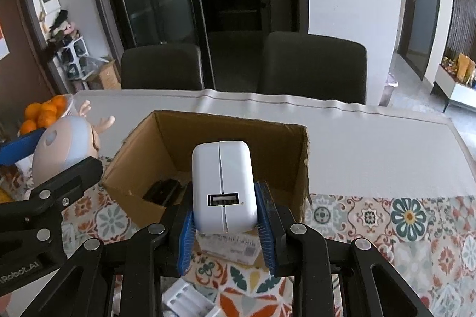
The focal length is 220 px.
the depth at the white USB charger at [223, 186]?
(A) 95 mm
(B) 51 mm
A
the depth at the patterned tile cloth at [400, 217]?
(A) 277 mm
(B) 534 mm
A
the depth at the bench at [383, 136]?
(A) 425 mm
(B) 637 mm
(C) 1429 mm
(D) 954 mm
A
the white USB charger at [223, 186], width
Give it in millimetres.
28 mm
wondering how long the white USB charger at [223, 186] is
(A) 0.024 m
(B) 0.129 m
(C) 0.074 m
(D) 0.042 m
D
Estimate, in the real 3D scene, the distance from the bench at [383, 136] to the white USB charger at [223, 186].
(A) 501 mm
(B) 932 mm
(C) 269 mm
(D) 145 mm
A
